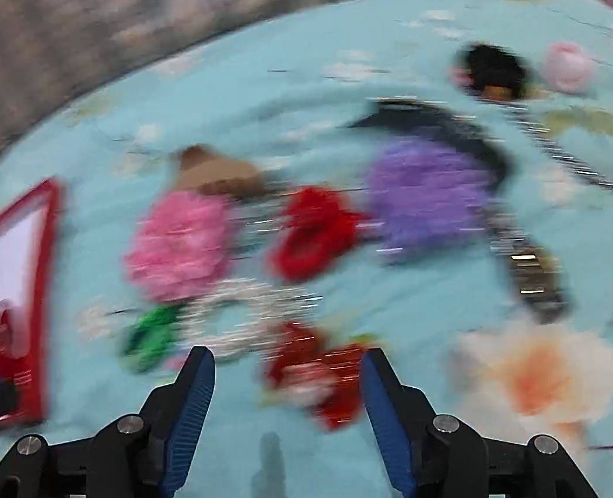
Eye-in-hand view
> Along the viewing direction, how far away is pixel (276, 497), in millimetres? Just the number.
141
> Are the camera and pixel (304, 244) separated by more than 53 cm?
No.
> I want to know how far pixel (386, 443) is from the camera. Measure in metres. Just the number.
0.081
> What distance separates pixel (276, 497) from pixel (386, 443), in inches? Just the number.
3.8
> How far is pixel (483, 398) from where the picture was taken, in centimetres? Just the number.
14.0
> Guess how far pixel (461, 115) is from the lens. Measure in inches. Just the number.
8.5
